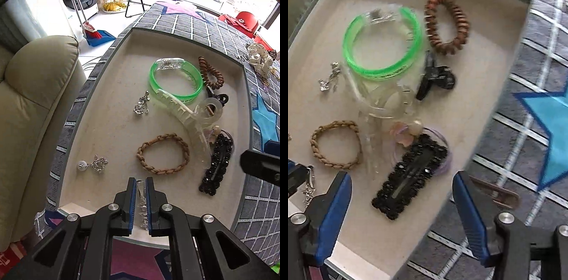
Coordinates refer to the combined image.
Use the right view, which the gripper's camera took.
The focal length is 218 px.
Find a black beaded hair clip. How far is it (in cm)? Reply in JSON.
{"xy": [410, 177], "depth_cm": 17.6}
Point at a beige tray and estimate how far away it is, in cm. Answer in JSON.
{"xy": [477, 57], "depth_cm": 18.0}
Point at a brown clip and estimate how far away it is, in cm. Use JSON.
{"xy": [498, 193], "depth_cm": 16.5}
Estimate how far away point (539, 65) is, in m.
0.17
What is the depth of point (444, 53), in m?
0.18
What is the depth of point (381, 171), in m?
0.19
